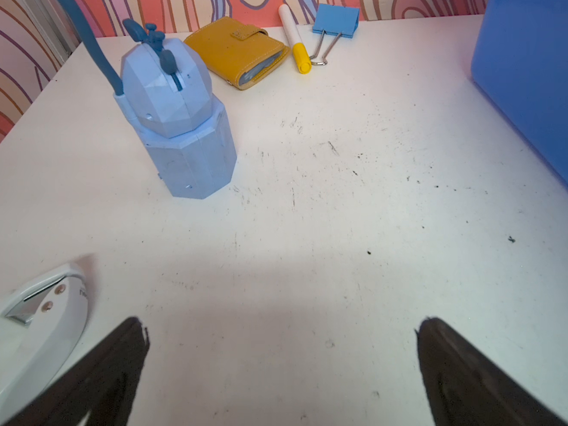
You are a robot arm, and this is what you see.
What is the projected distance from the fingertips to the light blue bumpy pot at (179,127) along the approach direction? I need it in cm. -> 10.2 centimeters along the approach axis.
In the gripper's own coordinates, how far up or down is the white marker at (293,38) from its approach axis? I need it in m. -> The TCP, moving up or down in the end effector's frame to center on the white marker at (293,38), needs to go 0.065 meters up.
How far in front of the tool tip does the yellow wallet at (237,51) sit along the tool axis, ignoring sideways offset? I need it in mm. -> About 266 millimeters.
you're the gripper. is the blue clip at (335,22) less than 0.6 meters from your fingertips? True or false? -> true
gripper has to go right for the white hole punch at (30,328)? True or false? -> false
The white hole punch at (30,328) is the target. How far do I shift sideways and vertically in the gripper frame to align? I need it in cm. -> Shift 12.7 centimeters to the left and 4.6 centimeters down.
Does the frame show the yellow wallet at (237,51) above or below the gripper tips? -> The yellow wallet at (237,51) appears above the gripper tips in the frame.
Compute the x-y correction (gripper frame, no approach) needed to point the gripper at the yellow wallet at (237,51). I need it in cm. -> To center the yellow wallet at (237,51) on the tool axis, the gripper moves 4.6 centimeters to the left and 5.6 centimeters up.
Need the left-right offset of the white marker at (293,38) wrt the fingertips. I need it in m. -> Maybe 0.015 meters to the right.
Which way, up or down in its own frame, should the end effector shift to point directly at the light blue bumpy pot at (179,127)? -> The gripper should go up.
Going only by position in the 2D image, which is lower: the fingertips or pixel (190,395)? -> In the 2D image, pixel (190,395) appears lower than the fingertips.
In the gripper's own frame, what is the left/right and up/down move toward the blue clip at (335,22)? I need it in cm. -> To center the blue clip at (335,22) on the tool axis, the gripper moves 6.7 centimeters to the right and 8.1 centimeters up.
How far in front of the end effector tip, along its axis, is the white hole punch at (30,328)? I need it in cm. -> 3.5 centimeters in the pointing direction.
